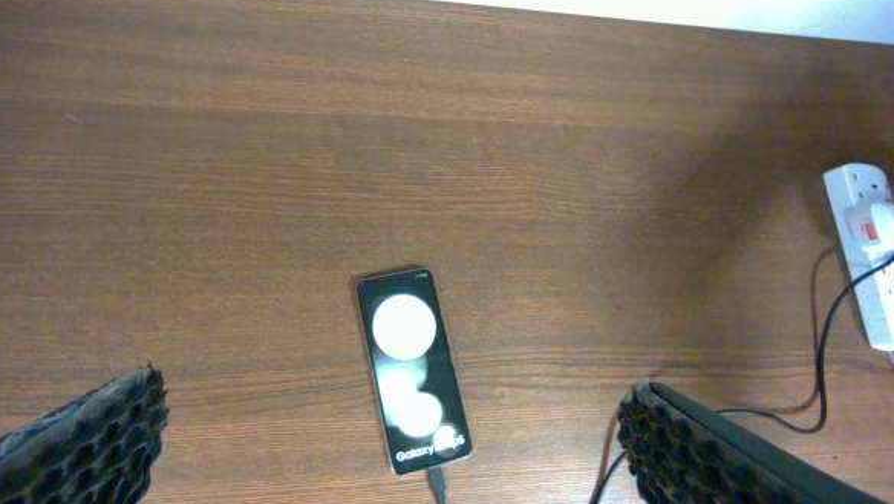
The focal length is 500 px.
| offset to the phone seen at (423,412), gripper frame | 2cm to the right, 26cm down, 24cm forward |
